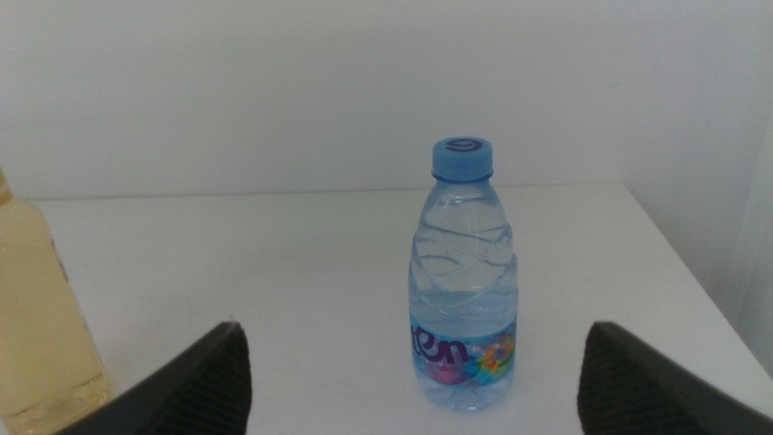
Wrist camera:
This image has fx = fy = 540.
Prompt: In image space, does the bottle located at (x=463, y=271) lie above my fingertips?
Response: Yes.

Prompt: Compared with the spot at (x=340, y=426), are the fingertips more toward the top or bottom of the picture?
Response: Top.

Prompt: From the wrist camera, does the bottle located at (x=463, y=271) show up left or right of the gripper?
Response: Right.

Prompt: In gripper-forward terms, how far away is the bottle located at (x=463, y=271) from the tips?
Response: 16.9 cm.

